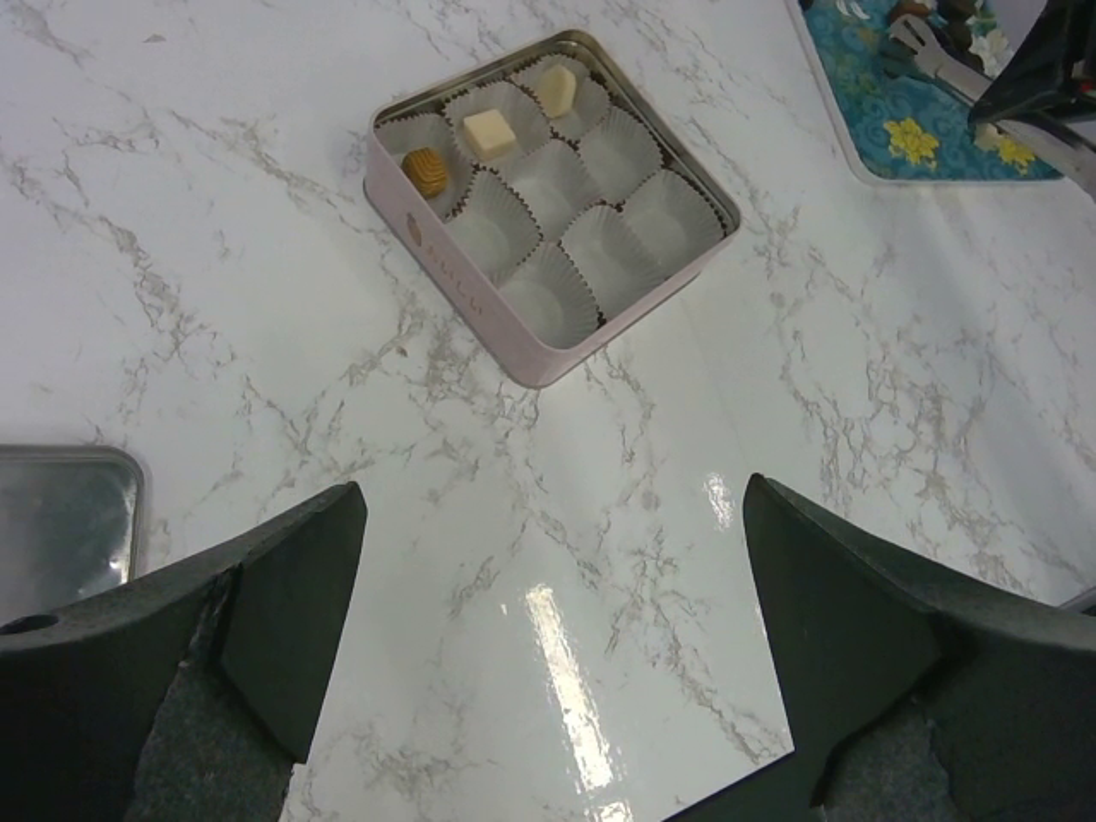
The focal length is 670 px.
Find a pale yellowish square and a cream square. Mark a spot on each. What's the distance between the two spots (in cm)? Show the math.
Pale yellowish square: pixel (557, 86), depth ≈ 45.9 cm
Cream square: pixel (490, 132), depth ≈ 44.0 cm
Gap in the image plane ≈ 5.9 cm
Depth gap = 45.9 - 44.0 = 1.9 cm
Total distance = sqrt(gap in the image plane^2 + depth gap^2) = sqrt(5.9^2 + 1.9^2) = 6.2 cm
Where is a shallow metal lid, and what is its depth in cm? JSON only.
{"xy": [60, 514], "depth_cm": 31.8}
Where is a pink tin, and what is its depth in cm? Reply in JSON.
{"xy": [463, 283], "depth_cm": 39.0}
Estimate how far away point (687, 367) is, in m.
0.459
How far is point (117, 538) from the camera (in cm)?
32.2
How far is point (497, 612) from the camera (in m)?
0.371
